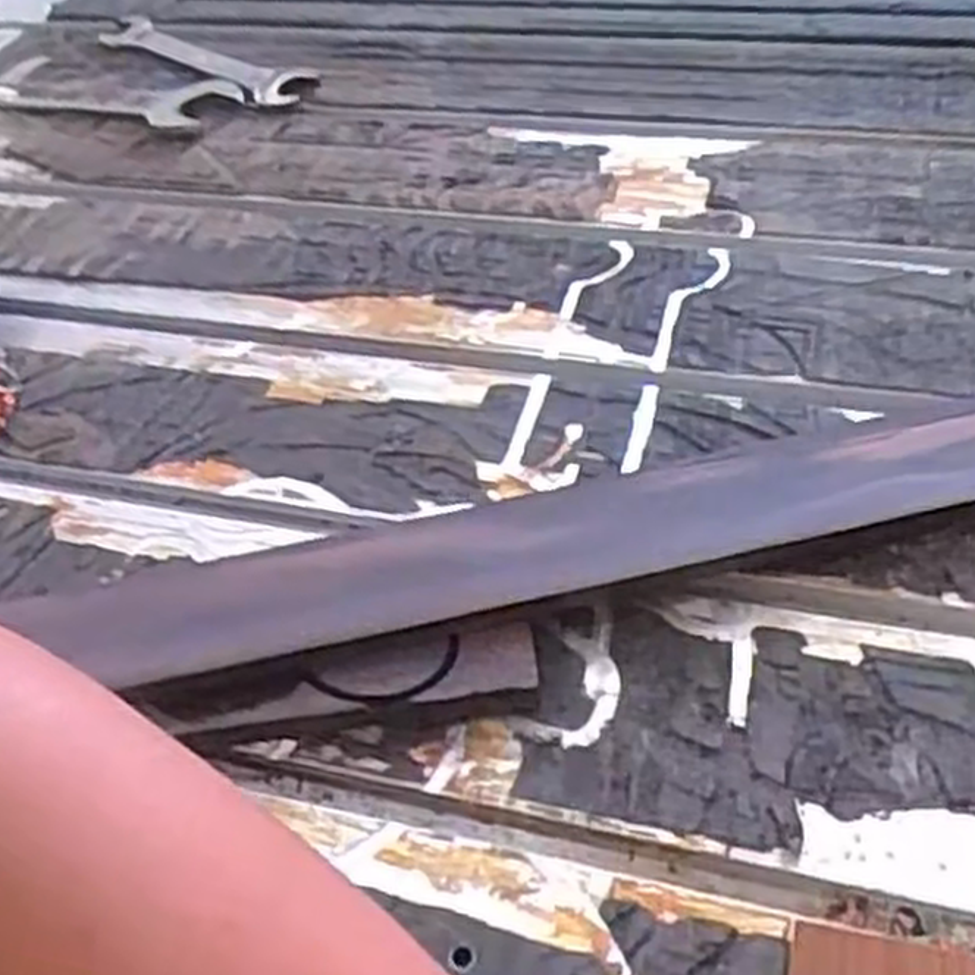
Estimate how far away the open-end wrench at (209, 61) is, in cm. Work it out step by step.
Edges: (99, 37), (298, 97)
Real span across the view ≈ 13.4 cm
Span in the image = √((298 − 99)² + (97 − 37)²) = 208 px
Focal length ≈ 1150 px
Distance = focal length × real span ÷ span in the image = 1150 × 13.4 ÷ 208 = 74.1 cm
